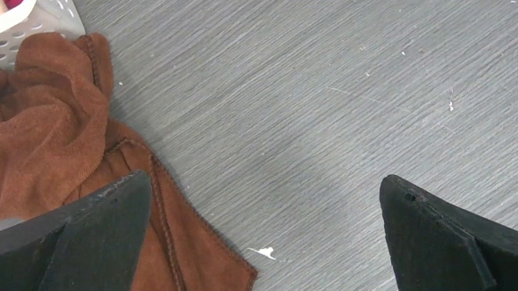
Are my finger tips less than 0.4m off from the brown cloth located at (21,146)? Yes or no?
Yes
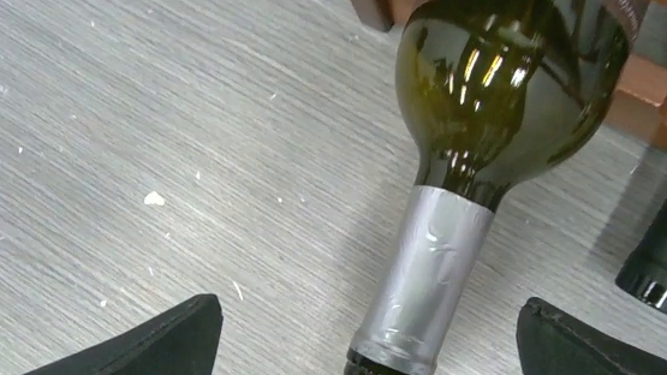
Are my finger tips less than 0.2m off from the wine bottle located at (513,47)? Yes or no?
Yes
